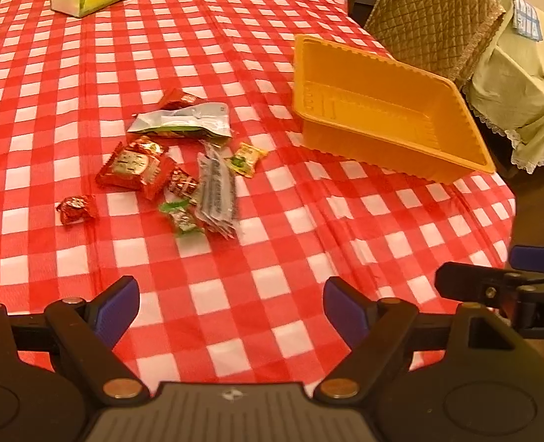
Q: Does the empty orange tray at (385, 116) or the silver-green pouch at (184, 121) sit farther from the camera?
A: The empty orange tray is farther.
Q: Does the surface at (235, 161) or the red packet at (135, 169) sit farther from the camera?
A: The surface at (235, 161) is farther.
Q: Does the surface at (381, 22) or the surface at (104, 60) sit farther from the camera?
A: The surface at (381, 22) is farther.
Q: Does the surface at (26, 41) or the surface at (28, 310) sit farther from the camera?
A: The surface at (26, 41) is farther.
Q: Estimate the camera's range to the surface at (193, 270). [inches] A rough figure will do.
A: Roughly 12 inches.
